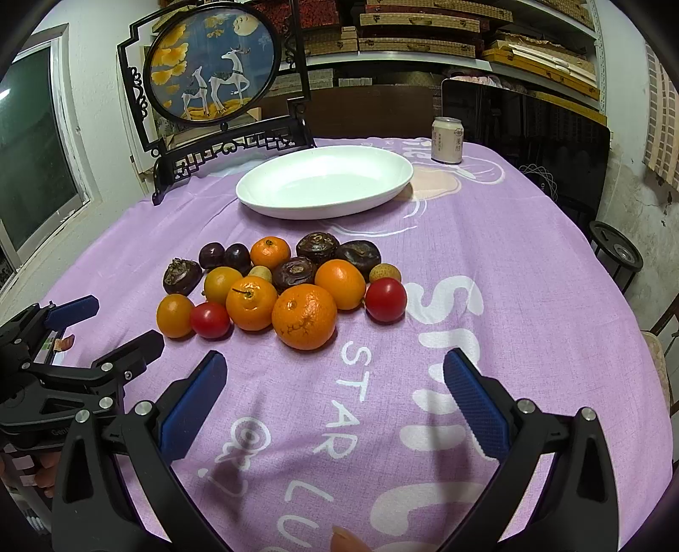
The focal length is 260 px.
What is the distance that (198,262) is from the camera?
0.246 metres

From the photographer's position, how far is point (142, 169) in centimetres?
108.5

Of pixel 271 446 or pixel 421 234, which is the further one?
pixel 421 234

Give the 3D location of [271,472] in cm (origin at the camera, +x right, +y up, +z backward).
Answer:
(-3.6, -10.9, -11.3)

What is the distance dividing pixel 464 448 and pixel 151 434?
0.149 meters

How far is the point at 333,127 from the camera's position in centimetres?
109.1

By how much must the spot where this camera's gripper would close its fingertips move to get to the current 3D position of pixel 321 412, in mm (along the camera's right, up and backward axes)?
(-10, -45, -14)

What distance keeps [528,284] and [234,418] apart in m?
0.261

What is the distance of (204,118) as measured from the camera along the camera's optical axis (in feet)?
1.456

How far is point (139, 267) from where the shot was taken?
0.916 ft

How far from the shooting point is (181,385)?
75 millimetres

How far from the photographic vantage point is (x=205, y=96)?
411mm

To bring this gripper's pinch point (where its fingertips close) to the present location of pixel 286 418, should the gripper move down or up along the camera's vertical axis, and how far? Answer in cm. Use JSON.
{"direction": "down", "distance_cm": 4.9}

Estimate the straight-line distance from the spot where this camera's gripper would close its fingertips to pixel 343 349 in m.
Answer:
0.049

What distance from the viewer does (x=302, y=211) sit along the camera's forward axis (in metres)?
0.268

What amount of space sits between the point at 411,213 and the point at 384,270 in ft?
0.445

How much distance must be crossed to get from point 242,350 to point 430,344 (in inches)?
5.36

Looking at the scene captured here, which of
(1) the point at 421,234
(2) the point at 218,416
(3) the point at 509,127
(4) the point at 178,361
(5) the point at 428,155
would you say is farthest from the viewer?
(3) the point at 509,127

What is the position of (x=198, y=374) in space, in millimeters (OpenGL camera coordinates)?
(-51, -36, -83)

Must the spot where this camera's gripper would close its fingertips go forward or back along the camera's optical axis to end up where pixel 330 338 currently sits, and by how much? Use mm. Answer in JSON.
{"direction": "forward", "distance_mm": 55}

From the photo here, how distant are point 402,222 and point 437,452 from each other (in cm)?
23.7

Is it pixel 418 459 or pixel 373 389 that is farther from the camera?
pixel 373 389

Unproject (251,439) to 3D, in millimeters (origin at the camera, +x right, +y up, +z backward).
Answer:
(-51, -98, -130)

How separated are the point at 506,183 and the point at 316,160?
1.117 ft

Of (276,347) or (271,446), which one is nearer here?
(271,446)

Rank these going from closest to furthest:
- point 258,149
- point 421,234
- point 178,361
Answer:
point 178,361 → point 421,234 → point 258,149

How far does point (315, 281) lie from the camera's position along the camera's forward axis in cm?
19.7
